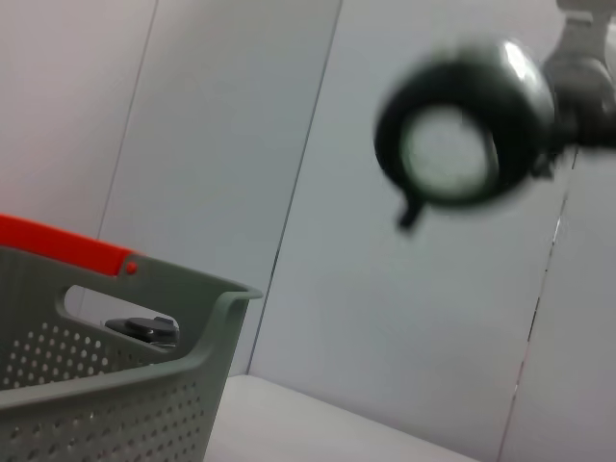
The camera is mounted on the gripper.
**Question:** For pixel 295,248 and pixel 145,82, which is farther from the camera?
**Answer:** pixel 295,248

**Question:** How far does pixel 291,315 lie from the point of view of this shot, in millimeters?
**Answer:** approx. 913 millimeters

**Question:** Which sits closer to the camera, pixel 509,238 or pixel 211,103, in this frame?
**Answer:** pixel 211,103

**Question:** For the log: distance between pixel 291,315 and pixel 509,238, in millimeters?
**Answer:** approx. 342 millimeters

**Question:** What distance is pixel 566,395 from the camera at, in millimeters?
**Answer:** approx. 792 millimeters

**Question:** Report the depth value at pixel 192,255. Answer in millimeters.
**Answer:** approx. 727 millimeters

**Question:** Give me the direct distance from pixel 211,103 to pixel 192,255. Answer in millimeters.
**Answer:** approx. 186 millimeters

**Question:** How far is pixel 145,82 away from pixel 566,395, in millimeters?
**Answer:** approx. 661 millimeters

